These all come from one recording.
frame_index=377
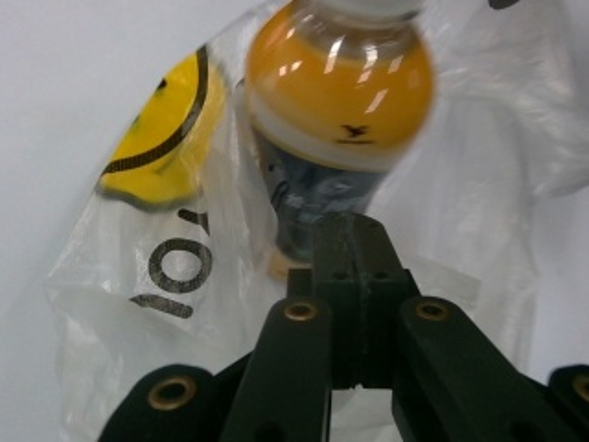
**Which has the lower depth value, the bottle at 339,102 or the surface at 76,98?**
the bottle at 339,102

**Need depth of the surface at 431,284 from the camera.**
22.1 centimeters

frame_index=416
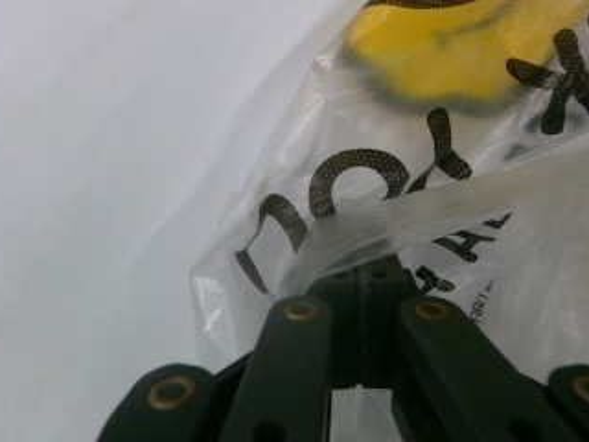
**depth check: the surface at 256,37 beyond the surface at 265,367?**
yes

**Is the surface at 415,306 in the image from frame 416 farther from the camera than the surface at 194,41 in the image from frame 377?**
no

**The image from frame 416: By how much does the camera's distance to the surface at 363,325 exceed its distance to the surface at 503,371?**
2.2 centimeters

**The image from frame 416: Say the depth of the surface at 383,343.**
7.8 centimeters

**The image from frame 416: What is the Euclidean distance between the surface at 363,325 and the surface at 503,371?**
2.8 centimeters

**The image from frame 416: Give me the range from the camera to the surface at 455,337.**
6.3 centimeters

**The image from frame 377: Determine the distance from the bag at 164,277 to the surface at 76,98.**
14.1 centimeters

